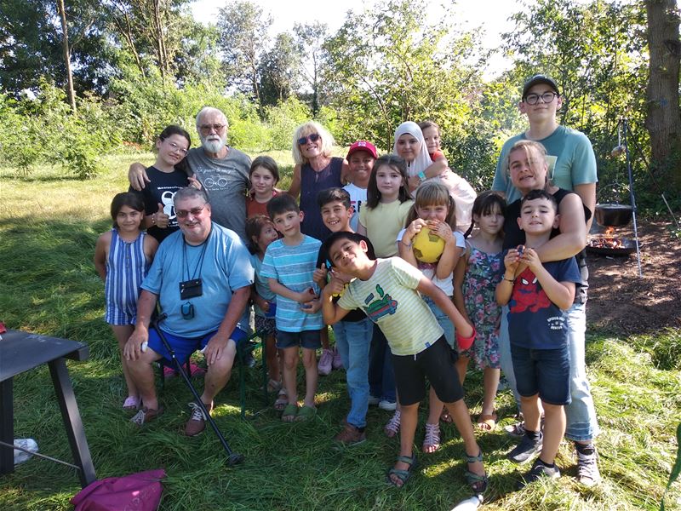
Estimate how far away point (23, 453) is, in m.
2.857
